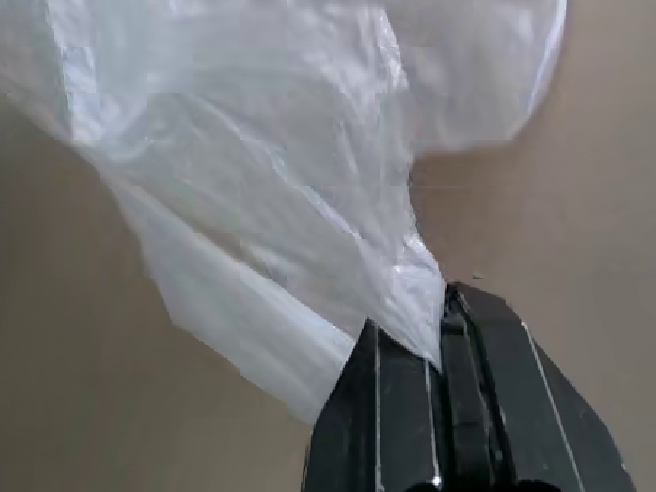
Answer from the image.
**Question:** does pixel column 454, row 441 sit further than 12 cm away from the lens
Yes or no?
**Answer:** No

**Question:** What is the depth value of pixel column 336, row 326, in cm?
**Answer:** 9.1

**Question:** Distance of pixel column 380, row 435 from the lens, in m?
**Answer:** 0.060

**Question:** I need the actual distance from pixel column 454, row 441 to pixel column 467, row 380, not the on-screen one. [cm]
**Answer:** 0.8

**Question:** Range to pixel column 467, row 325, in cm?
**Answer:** 7.4

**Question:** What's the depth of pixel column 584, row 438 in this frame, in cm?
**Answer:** 6.0

